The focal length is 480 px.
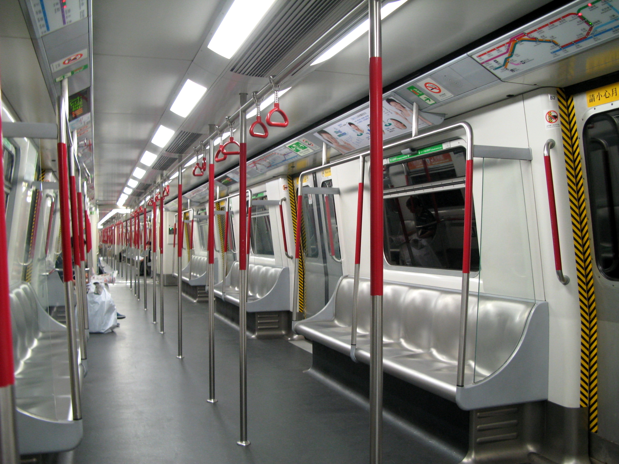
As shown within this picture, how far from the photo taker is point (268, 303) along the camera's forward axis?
7207 mm

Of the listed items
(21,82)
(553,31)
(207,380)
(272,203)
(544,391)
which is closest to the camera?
(553,31)

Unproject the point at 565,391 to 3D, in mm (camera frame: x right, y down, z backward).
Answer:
(1709, 1064, -3205)

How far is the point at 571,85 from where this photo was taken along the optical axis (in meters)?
3.30

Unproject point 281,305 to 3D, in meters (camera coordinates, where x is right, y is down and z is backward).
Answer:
(-0.43, 1.12, -7.34)

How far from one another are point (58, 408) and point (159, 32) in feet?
7.94

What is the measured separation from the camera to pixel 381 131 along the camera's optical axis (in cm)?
188

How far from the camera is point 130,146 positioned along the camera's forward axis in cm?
736

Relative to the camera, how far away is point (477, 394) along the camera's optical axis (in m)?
2.99

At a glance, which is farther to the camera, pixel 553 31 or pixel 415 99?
pixel 415 99

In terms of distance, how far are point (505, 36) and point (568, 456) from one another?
8.77 ft

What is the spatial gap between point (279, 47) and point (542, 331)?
262 cm

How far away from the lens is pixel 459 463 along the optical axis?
316 centimetres

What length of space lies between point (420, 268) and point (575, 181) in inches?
76.2

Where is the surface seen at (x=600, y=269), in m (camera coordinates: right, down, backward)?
(1.91, 0.25, -3.16)

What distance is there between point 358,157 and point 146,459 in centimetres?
287

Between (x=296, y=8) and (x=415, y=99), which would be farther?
(x=415, y=99)

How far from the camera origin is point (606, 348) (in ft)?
10.3

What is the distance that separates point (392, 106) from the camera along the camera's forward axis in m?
4.14

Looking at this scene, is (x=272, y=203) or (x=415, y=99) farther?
(x=272, y=203)

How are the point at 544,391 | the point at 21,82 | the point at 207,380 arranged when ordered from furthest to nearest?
the point at 207,380 → the point at 21,82 → the point at 544,391

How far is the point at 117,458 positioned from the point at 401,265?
3.29 m

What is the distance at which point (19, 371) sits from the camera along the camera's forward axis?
2322 mm
